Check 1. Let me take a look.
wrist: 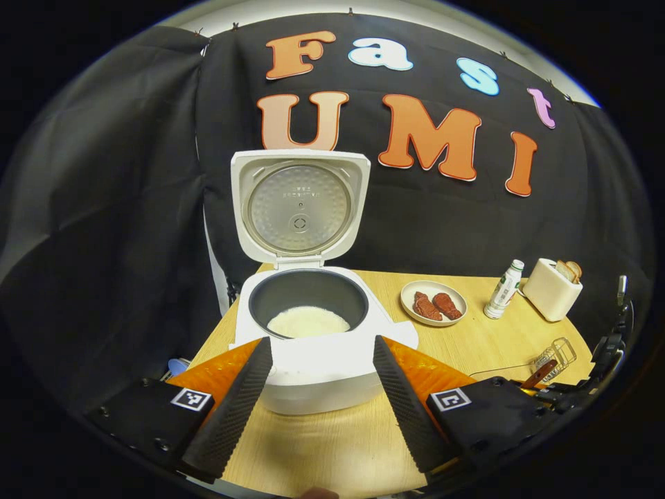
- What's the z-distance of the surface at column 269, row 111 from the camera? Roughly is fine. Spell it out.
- Sixty-four centimetres
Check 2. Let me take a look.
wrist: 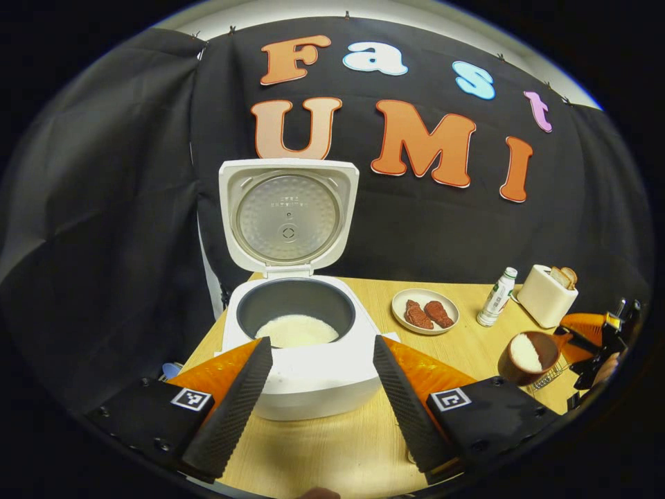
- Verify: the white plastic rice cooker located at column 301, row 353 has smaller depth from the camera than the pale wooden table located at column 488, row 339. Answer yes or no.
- Yes
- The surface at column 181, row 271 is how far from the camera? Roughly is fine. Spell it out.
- Seventy-seven centimetres
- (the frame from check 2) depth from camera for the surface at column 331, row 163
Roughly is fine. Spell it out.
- Thirty-five centimetres
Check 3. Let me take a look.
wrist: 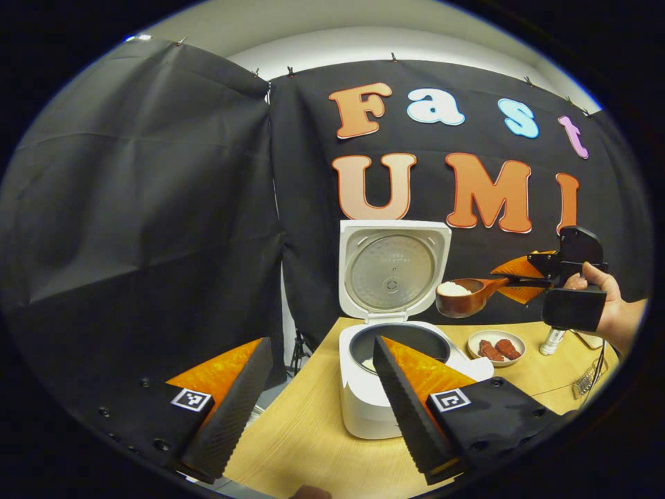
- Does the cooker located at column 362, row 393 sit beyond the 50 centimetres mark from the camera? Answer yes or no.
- No
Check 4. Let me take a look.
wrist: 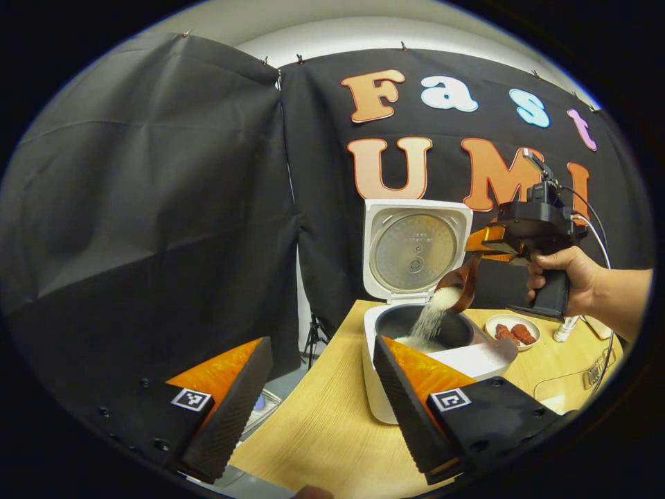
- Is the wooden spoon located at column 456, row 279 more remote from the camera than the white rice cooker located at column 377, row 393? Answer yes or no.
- Yes
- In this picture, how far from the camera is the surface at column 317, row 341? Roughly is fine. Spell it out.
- One hundred twenty-two centimetres
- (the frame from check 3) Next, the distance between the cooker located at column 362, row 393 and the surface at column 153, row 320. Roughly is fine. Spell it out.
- Sixty centimetres
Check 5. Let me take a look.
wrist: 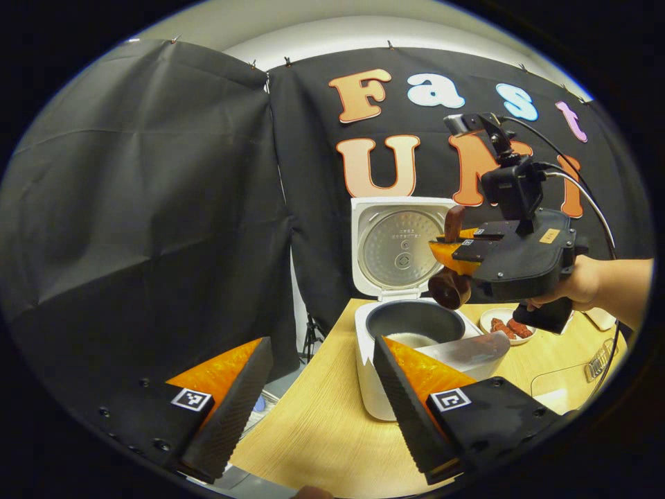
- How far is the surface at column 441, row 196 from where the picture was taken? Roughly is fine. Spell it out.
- Seventy-three centimetres
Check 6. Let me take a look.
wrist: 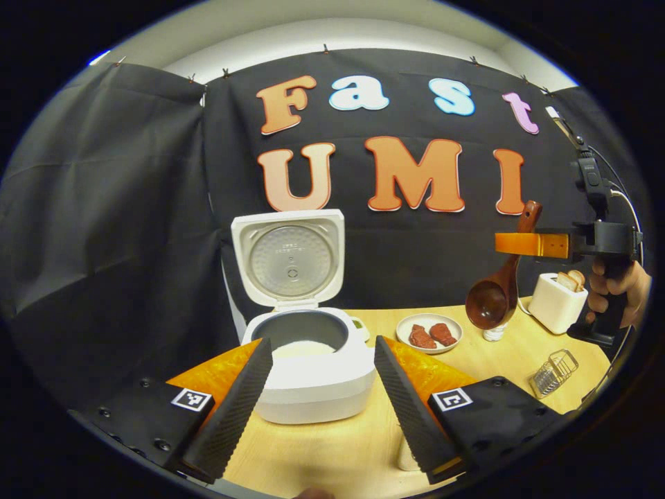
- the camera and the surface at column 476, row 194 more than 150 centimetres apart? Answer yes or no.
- No
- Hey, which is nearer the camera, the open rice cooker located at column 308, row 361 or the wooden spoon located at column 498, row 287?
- The wooden spoon
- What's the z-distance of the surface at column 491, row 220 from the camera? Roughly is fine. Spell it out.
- Sixty-nine centimetres
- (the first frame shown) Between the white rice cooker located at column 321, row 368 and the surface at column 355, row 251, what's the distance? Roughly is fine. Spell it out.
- Sixty-six centimetres
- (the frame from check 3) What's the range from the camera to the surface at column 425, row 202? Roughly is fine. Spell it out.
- Seventy-five centimetres
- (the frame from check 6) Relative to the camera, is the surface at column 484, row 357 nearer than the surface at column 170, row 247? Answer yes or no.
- Yes
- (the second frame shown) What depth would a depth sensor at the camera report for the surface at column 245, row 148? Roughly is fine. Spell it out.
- Seventy-three centimetres
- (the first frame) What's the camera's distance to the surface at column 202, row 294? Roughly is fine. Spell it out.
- Eighty-nine centimetres
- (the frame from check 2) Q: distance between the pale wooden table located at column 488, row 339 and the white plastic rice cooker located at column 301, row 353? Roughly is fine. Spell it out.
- Fifty-two centimetres
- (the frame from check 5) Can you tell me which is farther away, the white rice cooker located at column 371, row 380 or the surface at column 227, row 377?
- The white rice cooker located at column 371, row 380
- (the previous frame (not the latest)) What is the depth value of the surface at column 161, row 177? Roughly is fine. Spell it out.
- Forty-five centimetres
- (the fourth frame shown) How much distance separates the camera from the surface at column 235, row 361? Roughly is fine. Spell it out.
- Ten centimetres
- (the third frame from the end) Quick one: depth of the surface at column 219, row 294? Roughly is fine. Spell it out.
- Sixty-five centimetres
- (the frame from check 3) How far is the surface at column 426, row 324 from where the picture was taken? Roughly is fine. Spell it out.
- Forty-five centimetres
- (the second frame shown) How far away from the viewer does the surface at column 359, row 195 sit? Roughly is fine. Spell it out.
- Seventy-three centimetres
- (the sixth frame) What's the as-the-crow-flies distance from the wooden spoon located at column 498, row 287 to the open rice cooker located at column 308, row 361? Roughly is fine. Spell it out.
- Twenty-nine centimetres
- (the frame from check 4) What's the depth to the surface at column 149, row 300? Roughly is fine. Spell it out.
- Forty-three centimetres
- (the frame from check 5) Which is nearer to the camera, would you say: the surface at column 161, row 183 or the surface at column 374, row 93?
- The surface at column 161, row 183
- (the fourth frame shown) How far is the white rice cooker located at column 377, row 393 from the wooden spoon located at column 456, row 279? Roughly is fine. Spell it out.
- Twenty-five centimetres
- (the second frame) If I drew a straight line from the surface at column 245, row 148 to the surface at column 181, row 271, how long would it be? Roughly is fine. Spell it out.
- Sixty-two centimetres
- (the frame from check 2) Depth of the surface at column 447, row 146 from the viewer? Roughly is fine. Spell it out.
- Sixty-one centimetres
